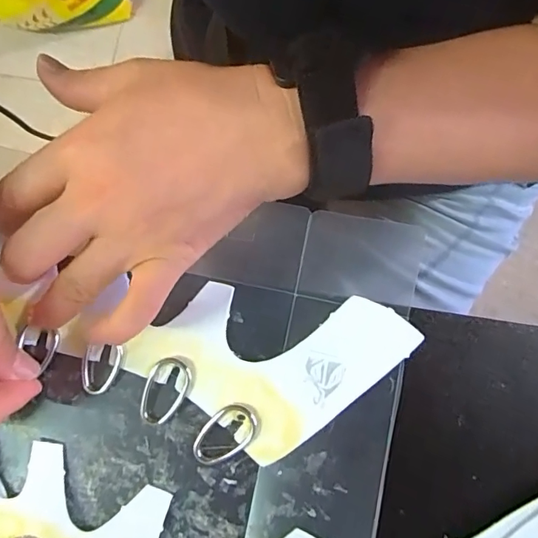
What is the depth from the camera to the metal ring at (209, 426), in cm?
21.7
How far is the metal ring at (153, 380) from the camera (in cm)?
22.1
